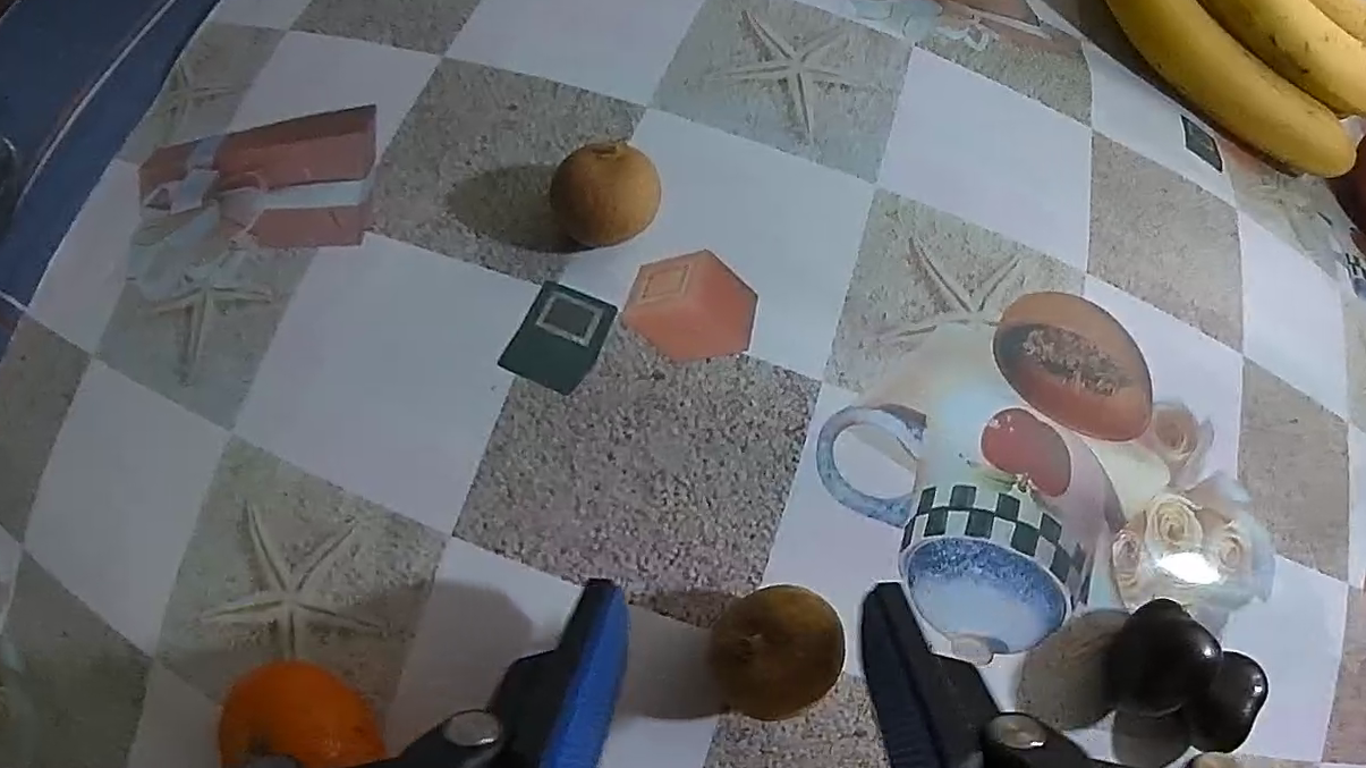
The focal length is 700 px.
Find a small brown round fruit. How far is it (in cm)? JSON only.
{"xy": [608, 186], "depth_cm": 14.9}
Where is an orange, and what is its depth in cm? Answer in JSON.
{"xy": [293, 708], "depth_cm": 10.2}
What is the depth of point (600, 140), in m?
0.17
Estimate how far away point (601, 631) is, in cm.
10.2
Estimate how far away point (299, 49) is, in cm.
17.3
